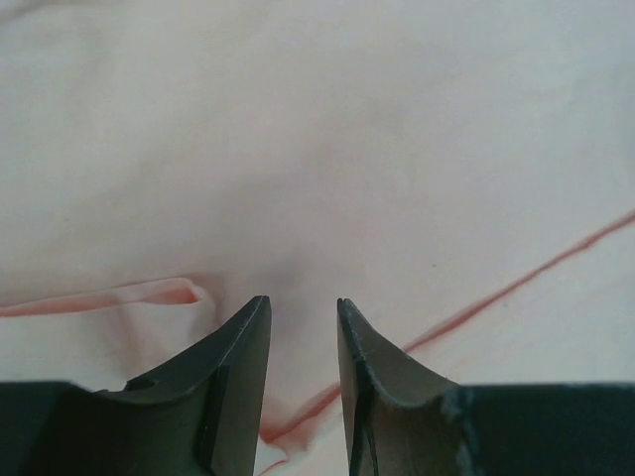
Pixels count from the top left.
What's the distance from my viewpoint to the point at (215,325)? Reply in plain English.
About 17.1 cm.
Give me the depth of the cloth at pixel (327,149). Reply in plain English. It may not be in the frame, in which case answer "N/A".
Its depth is about 17.1 cm.
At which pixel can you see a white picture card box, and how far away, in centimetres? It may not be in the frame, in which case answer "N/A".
N/A
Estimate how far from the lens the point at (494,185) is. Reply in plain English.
Somewhere near 19.5 cm.
